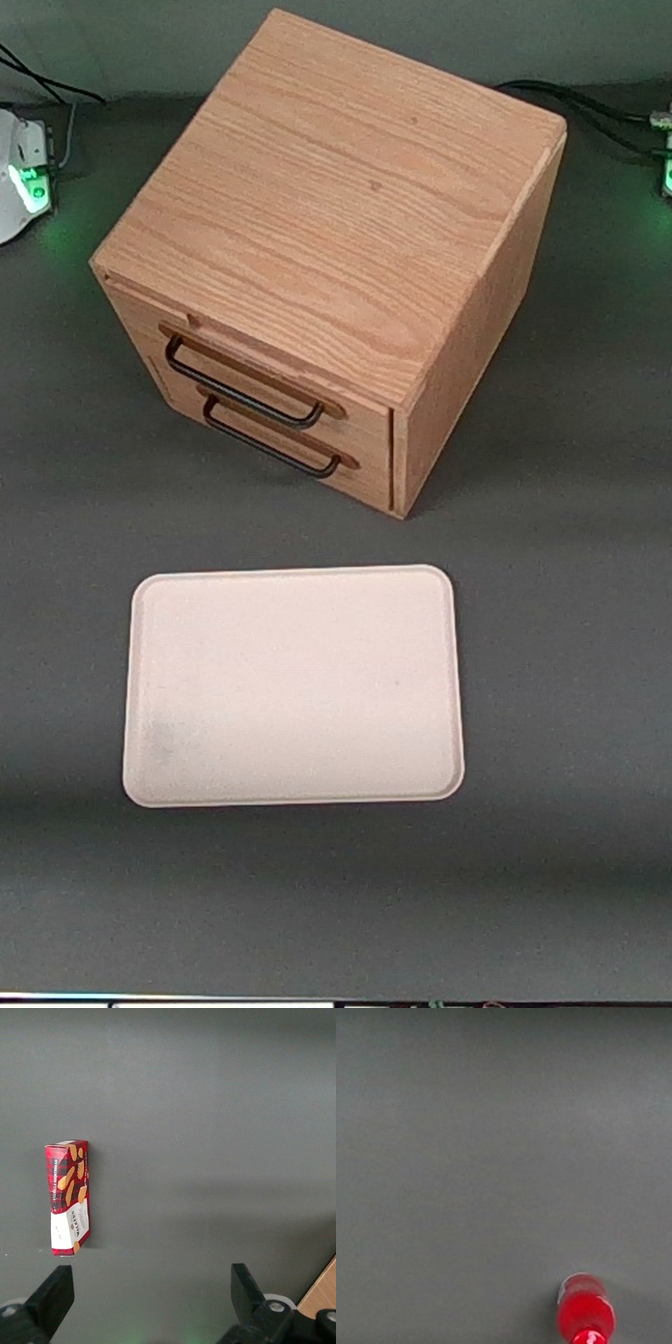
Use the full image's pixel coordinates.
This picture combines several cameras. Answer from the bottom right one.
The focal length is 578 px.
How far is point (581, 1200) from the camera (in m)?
0.616
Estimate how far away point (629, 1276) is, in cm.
62.5
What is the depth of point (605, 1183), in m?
0.615
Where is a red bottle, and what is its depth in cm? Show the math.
Pixel: (586, 1319)
Edge pixels: (557, 1329), (611, 1307)
Size in the image = √((611 - 557)² + (1329 - 1307)²) = 58 px
Physical size ≈ 5.1 cm
Distance from the camera = focal length · physical size / size in the image = 578 · 5.1 / 58 = 50.8 cm
